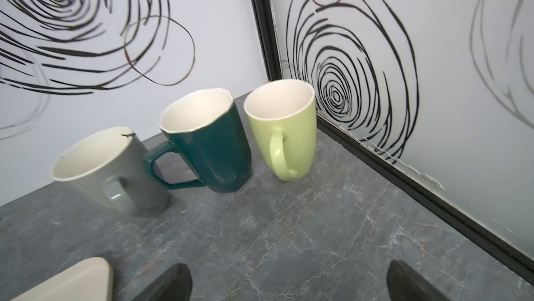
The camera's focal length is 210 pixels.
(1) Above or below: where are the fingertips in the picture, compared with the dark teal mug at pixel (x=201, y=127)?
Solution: below
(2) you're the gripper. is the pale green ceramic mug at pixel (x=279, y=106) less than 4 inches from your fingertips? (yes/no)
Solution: no
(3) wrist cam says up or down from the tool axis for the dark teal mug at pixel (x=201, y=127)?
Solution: up
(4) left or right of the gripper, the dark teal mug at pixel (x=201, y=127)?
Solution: left
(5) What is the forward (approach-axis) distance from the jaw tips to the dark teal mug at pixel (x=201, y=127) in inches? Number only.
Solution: 5.0
